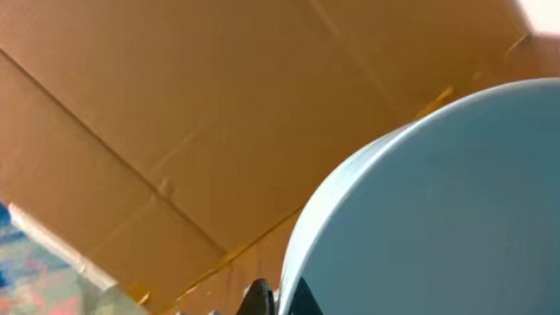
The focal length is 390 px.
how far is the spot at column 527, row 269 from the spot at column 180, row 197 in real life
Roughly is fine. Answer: Around 23 in.
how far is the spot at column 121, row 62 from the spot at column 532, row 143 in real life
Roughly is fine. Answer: Around 22 in.
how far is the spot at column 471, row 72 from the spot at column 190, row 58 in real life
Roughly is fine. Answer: Around 17 in.
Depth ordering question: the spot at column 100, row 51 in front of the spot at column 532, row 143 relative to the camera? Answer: No.
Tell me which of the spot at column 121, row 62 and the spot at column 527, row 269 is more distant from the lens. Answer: The spot at column 121, row 62.
